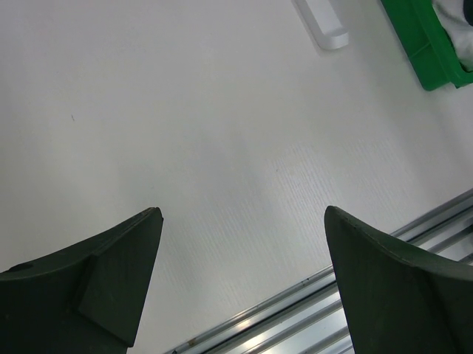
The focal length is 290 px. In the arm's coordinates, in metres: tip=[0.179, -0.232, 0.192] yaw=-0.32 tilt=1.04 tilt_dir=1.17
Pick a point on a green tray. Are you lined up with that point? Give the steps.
Green tray: pixel (426, 42)
Going straight down, the gripper lands at: (221, 220)
Offset right in the image ≈ 0.239 m
Offset up in the image ≈ 0.211 m
Image right, in the arm's axes = (cos(yaw), sin(yaw)) = (cos(-0.32), sin(-0.32)) = (0.949, -0.315)
Image up, in the arm's axes = (-sin(yaw), cos(yaw)) = (0.315, 0.949)
Move = offset right × image right + offset up × image up = 0.239 × (0.949, -0.315) + 0.211 × (0.315, 0.949) = (0.293, 0.125) m
New position = tip + move = (0.179, -0.232) + (0.293, 0.125) = (0.472, -0.107) m
Distance to move = √(0.293² + 0.125²) = 0.319 m
Lined up (within 0.02 m)? 0.319 ≥ 0.02, so no
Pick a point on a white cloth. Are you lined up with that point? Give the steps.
White cloth: pixel (452, 15)
Going straight down, the gripper lands at: (221, 220)
Offset right in the image ≈ 0.272 m
Offset up in the image ≈ 0.245 m
Image right, in the arm's axes = (cos(yaw), sin(yaw)) = (cos(-0.32), sin(-0.32)) = (0.949, -0.315)
Image up, in the arm's axes = (-sin(yaw), cos(yaw)) = (0.315, 0.949)
Move = offset right × image right + offset up × image up = 0.272 × (0.949, -0.315) + 0.245 × (0.315, 0.949) = (0.335, 0.147) m
New position = tip + move = (0.179, -0.232) + (0.335, 0.147) = (0.514, -0.085) m
Distance to move = √(0.335² + 0.147²) = 0.366 m
Lined up (within 0.02 m)? 0.366 ≥ 0.02, so no
